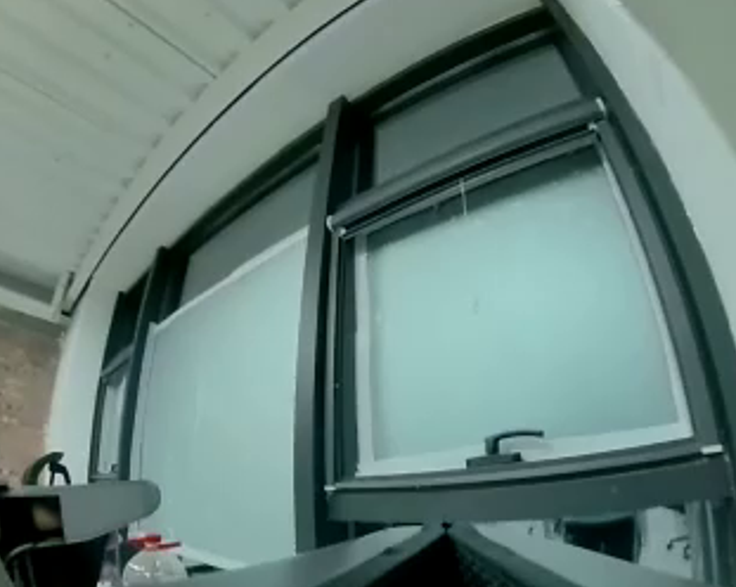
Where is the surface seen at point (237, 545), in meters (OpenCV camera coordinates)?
(-0.480, 0.827, 1.036)

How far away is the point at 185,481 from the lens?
1376mm

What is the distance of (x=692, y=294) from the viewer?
450mm

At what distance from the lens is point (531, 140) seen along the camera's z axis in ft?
2.665

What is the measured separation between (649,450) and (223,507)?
1.329 m

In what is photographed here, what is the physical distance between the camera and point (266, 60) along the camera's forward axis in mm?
1495

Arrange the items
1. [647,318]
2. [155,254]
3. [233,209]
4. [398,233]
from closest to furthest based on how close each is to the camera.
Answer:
[647,318] → [398,233] → [233,209] → [155,254]

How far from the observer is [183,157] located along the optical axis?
6.075 ft

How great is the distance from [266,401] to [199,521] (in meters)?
0.621

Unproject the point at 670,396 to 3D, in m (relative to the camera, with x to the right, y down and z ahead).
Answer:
(0.536, 0.172, 0.477)

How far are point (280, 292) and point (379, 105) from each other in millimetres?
899

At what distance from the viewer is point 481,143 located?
0.889 meters

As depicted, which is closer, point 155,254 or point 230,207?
point 230,207

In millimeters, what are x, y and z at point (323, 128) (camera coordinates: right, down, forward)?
(-222, -758, 1643)

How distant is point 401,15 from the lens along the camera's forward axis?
1206mm

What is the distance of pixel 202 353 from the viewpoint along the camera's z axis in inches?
63.54

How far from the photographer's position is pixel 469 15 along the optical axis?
1.172 metres

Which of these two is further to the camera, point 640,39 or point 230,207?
point 230,207

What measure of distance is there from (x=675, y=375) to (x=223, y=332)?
1583 mm

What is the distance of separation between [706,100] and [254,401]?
1.364 metres

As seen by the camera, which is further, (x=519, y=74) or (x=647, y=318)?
(x=519, y=74)

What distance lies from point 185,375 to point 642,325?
5.977ft

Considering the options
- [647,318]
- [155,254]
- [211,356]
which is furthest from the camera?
[155,254]
